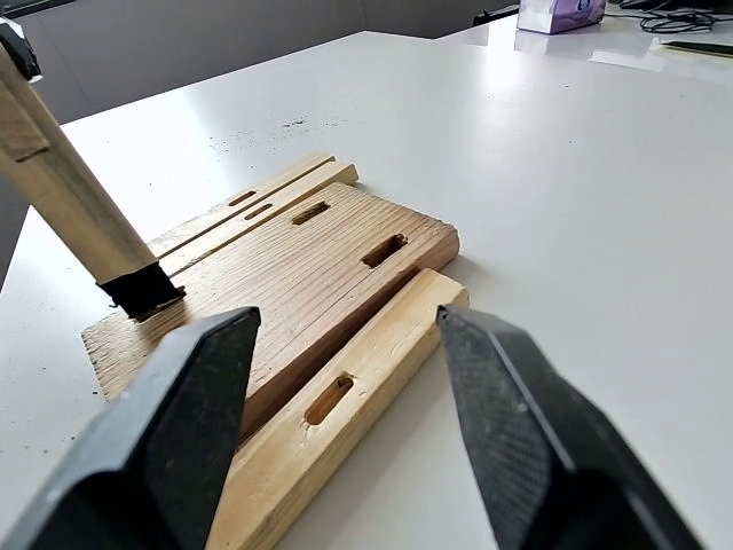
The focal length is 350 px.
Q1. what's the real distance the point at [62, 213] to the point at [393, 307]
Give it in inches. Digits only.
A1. 7.1

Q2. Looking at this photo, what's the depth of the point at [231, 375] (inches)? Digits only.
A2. 3.3

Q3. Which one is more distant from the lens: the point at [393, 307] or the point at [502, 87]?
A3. point at [502, 87]

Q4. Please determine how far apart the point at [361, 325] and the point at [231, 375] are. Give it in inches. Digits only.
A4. 4.4

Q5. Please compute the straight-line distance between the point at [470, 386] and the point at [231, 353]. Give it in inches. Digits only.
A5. 2.2

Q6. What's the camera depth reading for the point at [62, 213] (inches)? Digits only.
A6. 7.2

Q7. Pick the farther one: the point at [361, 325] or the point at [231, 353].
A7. point at [361, 325]

